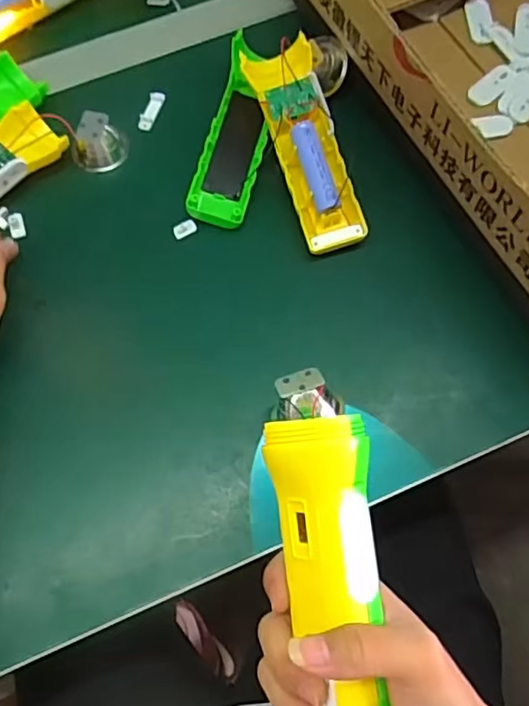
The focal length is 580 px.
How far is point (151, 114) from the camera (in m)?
0.464
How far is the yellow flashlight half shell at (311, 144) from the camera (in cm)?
41.1
